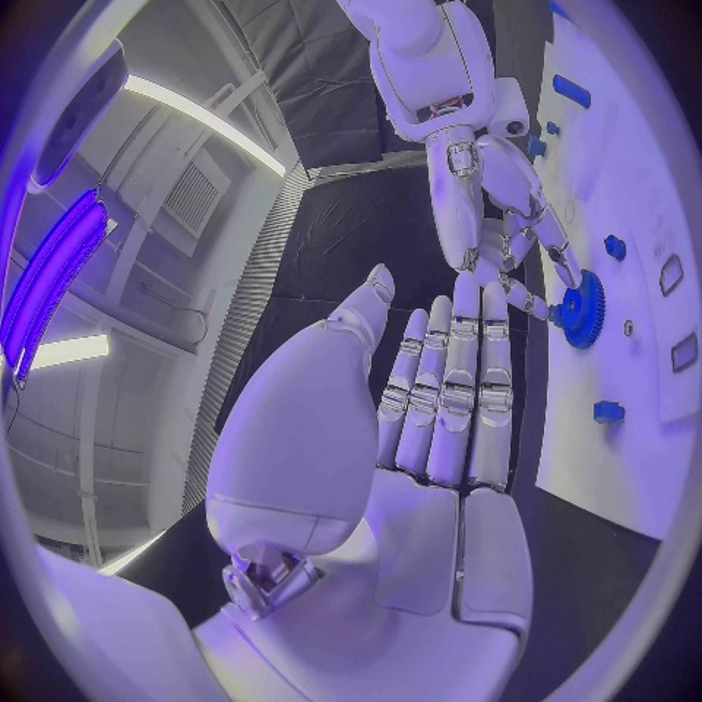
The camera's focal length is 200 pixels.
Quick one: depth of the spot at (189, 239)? Roughly 1.45 m.
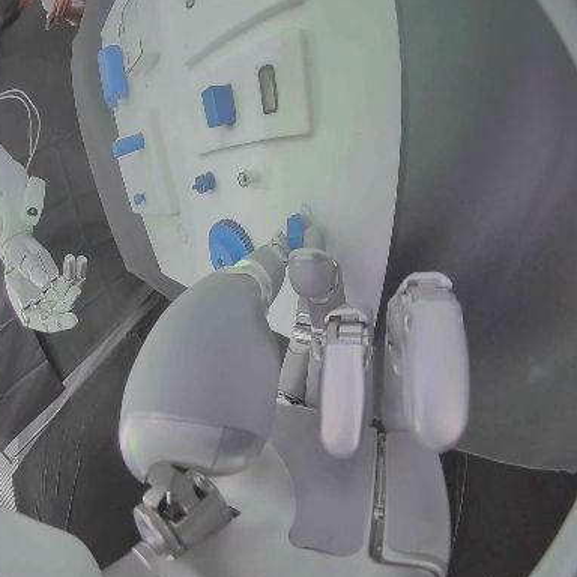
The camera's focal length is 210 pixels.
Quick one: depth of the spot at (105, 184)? Roughly 0.37 m.
